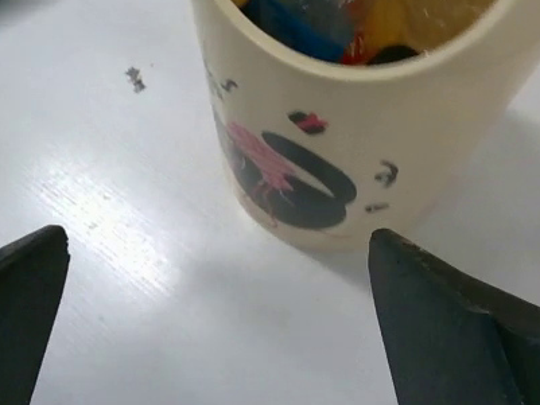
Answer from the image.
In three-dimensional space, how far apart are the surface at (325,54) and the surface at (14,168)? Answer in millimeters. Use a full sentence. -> From the surface at (325,54) to the surface at (14,168) it is 312 mm.
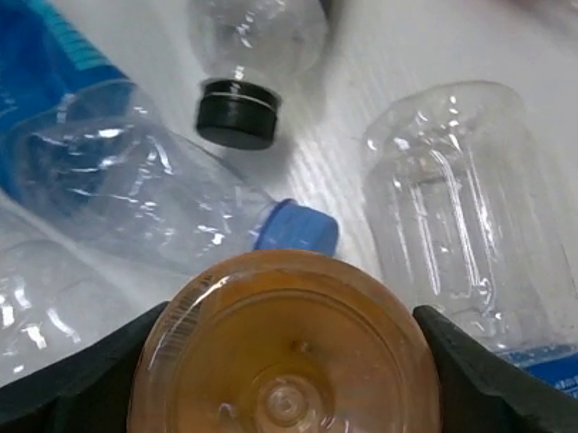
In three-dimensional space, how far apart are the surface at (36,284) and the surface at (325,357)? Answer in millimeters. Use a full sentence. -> From the surface at (36,284) to the surface at (325,357) it is 183 mm.
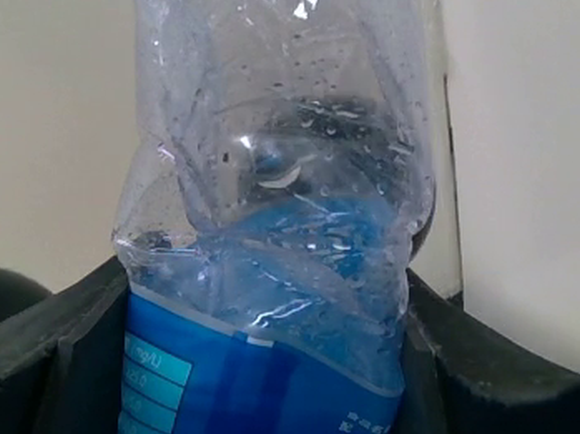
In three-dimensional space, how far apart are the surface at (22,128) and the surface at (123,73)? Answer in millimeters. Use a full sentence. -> From the surface at (22,128) to the surface at (123,73) it is 79 mm.
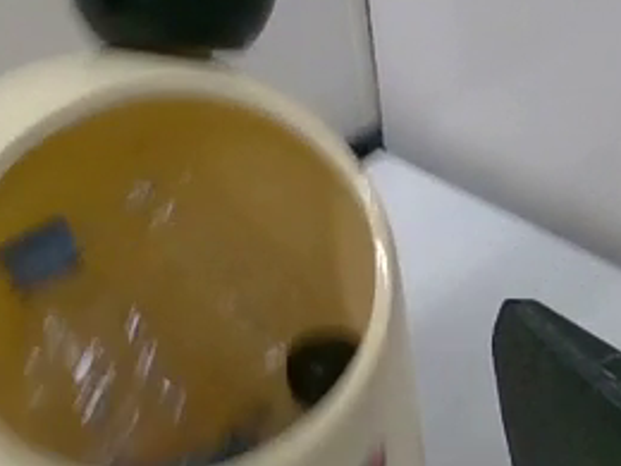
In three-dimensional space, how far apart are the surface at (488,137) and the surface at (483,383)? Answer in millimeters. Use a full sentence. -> From the surface at (488,137) to the surface at (483,383) it is 217 mm.
